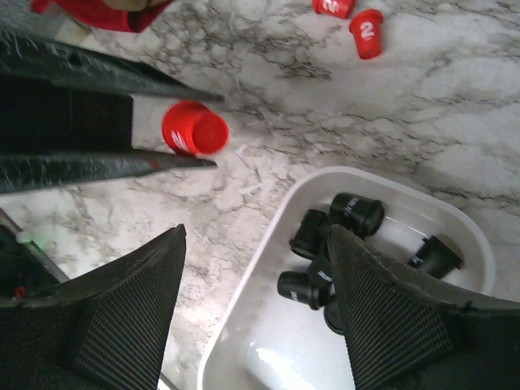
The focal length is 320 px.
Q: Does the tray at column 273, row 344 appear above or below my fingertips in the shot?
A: below
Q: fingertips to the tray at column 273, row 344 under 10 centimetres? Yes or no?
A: no
